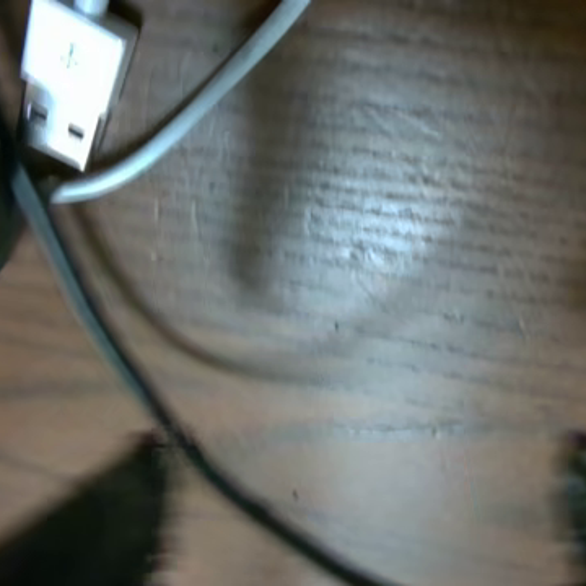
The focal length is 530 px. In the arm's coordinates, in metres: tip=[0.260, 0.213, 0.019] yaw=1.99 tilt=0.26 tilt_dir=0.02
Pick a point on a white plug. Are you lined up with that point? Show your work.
White plug: pixel (75, 74)
Where the gripper would land: (370, 351)
Error right in the image ≈ -0.049 m
Error up in the image ≈ 0.060 m
Image right, in the arm's axes = (cos(yaw), sin(yaw)) = (cos(1.99), sin(1.99)) = (-0.407, 0.913)
Image up, in the arm's axes = (-sin(yaw), cos(yaw)) = (-0.913, -0.407)
Move = error right · image right + error up · image up = -0.049 · (-0.407, 0.913) + 0.060 · (-0.913, -0.407) = (-0.035, -0.069) m
Target = tip + move = (0.260, 0.213) + (-0.035, -0.069) = (0.225, 0.144) m
Length of the move = √((-0.035)² + (-0.069)²) = 0.077 m
Lined up (within 0.02 m)? 0.077 ≥ 0.02, so no
